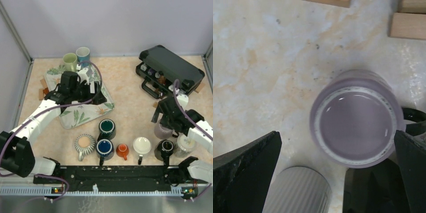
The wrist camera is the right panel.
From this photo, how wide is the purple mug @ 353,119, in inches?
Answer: Around 3.1 inches, I'd say.
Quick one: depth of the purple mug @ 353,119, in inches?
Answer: Somewhere near 6.4 inches.
